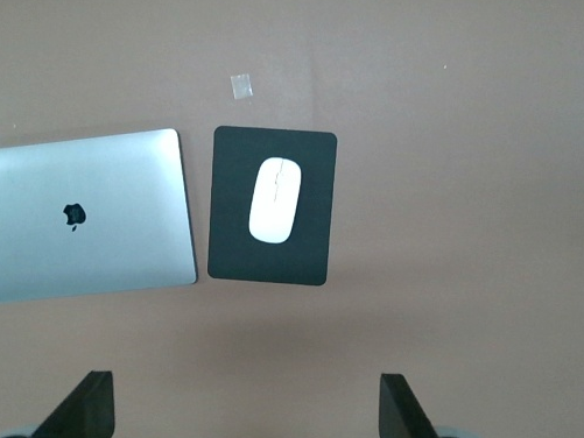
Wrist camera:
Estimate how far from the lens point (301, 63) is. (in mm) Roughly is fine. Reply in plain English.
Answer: In camera coordinates, point (301, 63) has a depth of 584 mm.
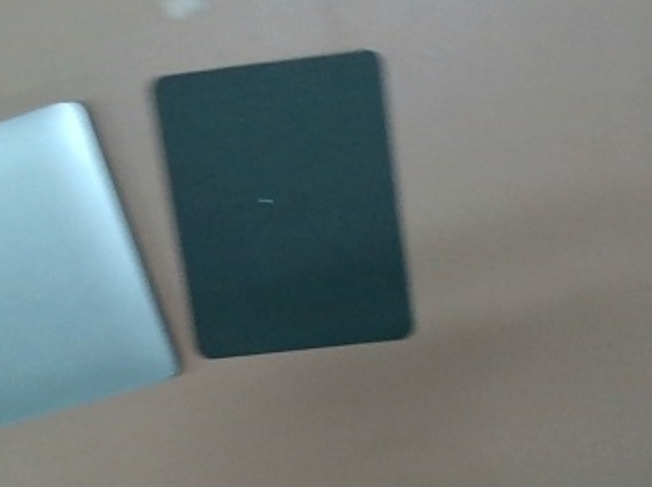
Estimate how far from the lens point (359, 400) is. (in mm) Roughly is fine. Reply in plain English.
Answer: In camera coordinates, point (359, 400) has a depth of 575 mm.
